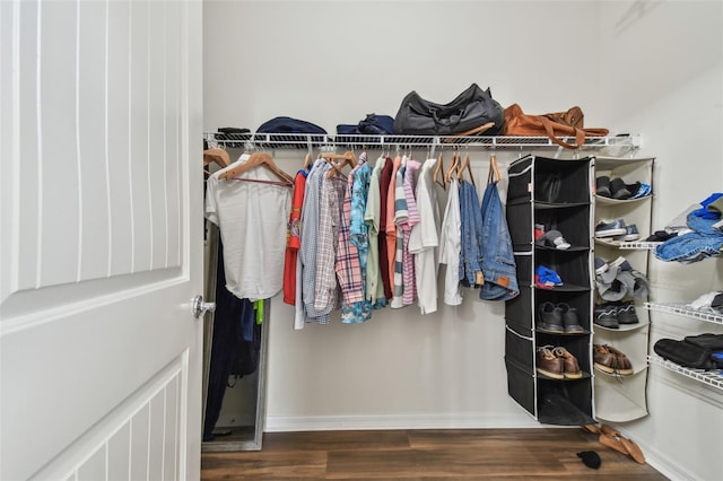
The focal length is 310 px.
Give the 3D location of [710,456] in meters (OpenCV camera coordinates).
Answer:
(1.52, 0.95, 1.34)

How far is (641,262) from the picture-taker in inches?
65.5

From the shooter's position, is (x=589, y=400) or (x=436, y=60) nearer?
(x=589, y=400)

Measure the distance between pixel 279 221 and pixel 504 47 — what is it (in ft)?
5.99

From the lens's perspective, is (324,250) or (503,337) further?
(503,337)

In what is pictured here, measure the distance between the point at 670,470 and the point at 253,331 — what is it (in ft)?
7.39

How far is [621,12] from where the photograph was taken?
1.85 meters

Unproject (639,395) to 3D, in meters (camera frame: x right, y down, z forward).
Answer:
(1.49, 0.83, 1.65)

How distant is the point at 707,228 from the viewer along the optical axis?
1148 mm

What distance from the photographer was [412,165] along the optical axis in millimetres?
1578

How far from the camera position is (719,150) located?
1.36m

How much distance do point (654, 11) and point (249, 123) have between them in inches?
93.6

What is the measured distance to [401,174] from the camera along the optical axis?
1.57 metres

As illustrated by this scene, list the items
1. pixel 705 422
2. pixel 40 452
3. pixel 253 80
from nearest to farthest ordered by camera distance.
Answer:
pixel 40 452, pixel 705 422, pixel 253 80

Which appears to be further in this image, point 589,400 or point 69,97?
point 589,400

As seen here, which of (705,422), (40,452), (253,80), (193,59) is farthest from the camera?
(253,80)

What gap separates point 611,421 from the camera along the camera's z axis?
1743 millimetres

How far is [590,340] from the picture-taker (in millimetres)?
1638

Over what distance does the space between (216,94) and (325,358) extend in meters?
1.81

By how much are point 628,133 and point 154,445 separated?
101 inches

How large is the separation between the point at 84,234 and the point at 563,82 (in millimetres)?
2537

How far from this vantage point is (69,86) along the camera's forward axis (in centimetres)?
45

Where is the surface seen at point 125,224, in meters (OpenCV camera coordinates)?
(-0.43, -0.03, 0.57)
